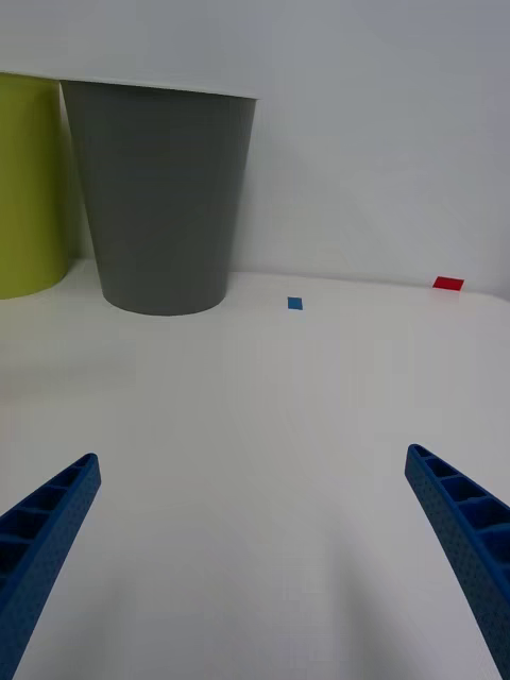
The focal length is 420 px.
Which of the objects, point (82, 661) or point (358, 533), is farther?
point (358, 533)

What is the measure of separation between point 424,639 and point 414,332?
366mm

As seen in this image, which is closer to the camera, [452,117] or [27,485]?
[27,485]

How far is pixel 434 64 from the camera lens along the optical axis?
0.496 m

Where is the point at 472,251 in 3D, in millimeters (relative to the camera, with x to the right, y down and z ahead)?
(334, -139, 625)

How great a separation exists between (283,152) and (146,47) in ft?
0.666

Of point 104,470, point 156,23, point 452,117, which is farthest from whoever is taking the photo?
point 452,117

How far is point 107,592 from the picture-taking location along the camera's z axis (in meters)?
0.207

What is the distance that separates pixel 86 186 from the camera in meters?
0.421

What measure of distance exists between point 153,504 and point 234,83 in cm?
48.9

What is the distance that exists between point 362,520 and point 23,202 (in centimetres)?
45.2

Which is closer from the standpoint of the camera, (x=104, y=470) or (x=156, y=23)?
(x=104, y=470)

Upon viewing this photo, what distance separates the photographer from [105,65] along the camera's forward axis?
49.8cm

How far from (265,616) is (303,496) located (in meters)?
0.081

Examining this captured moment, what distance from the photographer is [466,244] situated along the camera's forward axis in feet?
2.034

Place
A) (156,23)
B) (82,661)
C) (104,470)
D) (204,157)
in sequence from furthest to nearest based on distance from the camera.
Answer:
(156,23) → (204,157) → (104,470) → (82,661)

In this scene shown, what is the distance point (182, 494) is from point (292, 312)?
30.9 centimetres

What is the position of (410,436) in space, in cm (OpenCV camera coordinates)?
(12.8, 7.5, 33.4)

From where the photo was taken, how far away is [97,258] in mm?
474

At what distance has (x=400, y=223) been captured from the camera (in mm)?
602

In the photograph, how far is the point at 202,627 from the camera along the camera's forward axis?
197mm

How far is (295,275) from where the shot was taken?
0.643 meters

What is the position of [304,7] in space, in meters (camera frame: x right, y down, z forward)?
(0.061, -0.381, 0.469)
